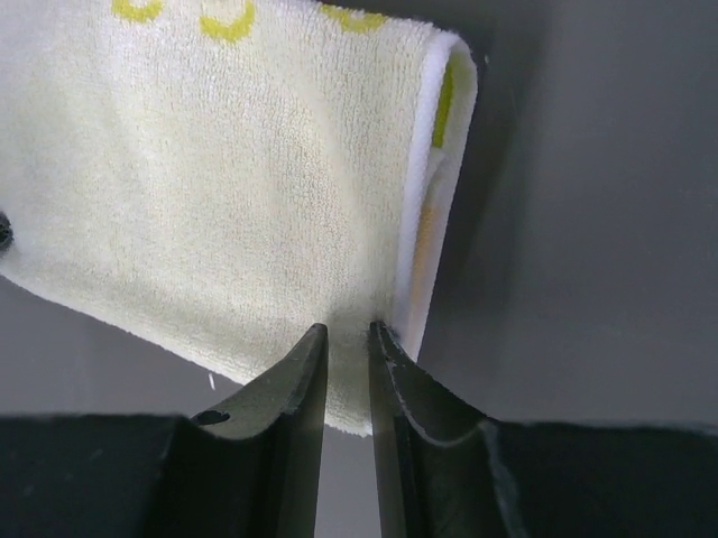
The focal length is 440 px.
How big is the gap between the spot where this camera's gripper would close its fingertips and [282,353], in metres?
0.029

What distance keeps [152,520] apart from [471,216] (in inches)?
4.64

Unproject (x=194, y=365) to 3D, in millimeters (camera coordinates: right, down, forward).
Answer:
(-76, 43, 202)

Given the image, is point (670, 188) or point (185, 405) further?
point (185, 405)

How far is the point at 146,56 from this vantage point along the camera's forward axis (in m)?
0.141

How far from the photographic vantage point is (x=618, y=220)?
0.117m

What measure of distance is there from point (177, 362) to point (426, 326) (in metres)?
0.124

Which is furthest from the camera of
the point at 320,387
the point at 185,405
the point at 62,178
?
the point at 185,405

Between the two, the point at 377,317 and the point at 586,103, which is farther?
the point at 377,317

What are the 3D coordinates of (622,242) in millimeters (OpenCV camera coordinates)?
(71, -8, 118)

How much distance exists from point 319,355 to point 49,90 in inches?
5.93

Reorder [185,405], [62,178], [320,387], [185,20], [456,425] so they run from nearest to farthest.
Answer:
[456,425]
[320,387]
[185,20]
[62,178]
[185,405]

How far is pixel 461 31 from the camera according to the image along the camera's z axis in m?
0.118

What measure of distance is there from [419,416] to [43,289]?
21.0cm

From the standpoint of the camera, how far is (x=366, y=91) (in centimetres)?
11.5

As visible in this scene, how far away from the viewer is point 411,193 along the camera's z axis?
11.6 cm

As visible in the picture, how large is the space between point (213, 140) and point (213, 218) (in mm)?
27

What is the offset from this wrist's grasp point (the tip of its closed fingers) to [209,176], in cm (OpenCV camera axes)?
(-4.8, -5.3, 0.1)

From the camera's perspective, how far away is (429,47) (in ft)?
0.335

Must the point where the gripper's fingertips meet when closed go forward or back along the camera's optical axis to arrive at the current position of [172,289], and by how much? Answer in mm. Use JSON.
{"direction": "forward", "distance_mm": 26}

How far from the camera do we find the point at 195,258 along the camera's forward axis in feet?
0.541

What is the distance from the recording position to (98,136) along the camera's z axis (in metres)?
0.165

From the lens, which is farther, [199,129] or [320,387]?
[199,129]

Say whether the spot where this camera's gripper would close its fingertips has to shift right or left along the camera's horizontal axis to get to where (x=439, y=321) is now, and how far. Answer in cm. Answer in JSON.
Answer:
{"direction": "right", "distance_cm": 3.0}

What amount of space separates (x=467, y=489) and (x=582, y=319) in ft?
0.357

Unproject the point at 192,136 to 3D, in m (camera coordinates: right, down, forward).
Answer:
(-0.056, -0.046, 0.146)

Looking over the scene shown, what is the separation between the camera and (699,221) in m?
0.109
